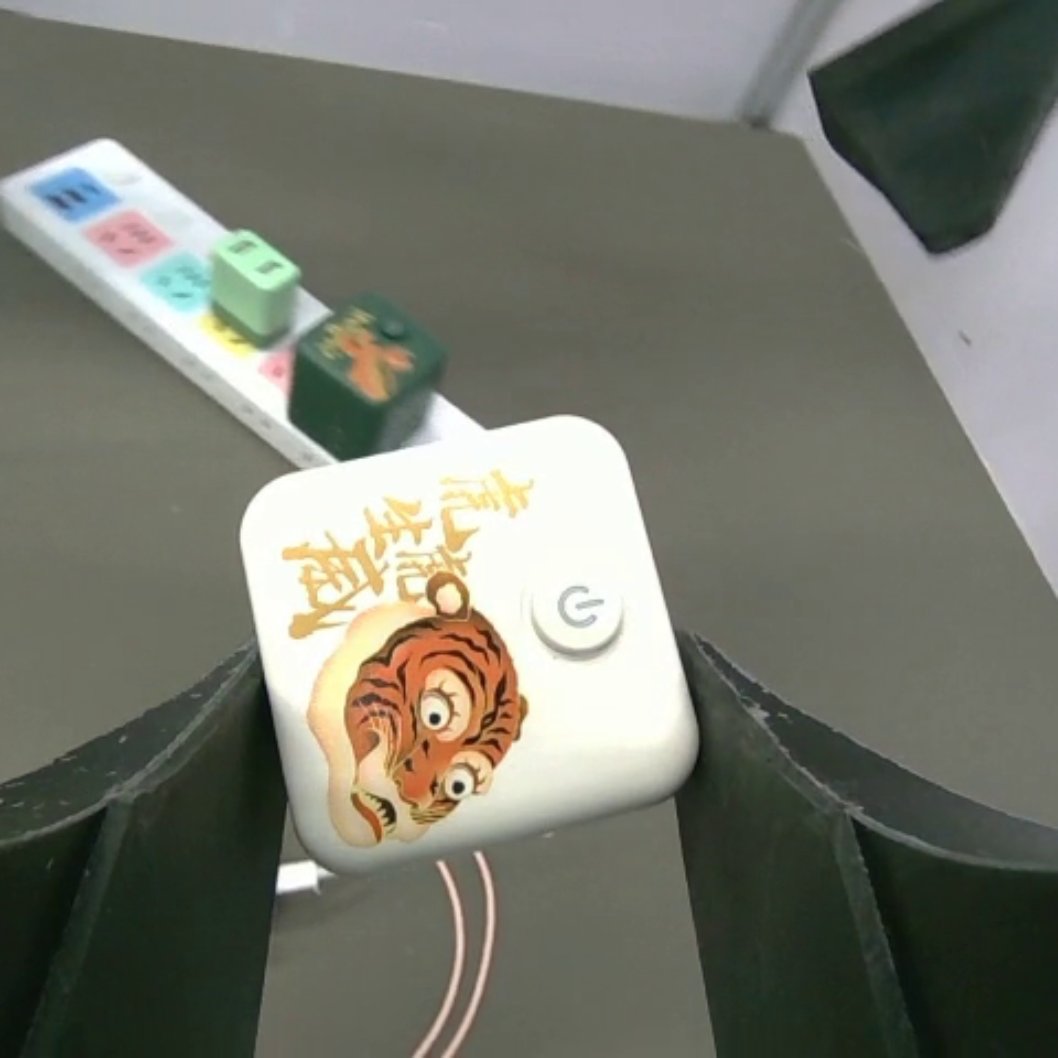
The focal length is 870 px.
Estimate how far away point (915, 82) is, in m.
0.21
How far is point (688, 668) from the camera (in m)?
0.14
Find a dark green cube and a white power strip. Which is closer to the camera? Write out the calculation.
Dark green cube: pixel (366, 375), depth ≈ 39.5 cm
White power strip: pixel (93, 210), depth ≈ 47.3 cm
Depths: 39.5 < 47.3
Closer: dark green cube
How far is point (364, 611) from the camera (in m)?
0.12
